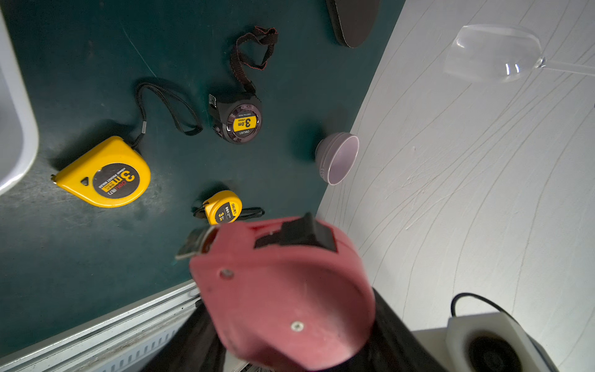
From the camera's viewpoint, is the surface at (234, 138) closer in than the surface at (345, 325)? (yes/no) no
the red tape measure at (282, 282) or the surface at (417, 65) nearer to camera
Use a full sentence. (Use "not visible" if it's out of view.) Between the red tape measure at (282, 282) and the surface at (417, 65), the one that comes first in depth is the red tape measure at (282, 282).
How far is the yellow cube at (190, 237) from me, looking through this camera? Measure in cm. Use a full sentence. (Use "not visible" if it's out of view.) not visible
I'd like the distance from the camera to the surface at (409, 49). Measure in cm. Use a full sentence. The range from the camera to the surface at (409, 49) is 50.2 centimetres.
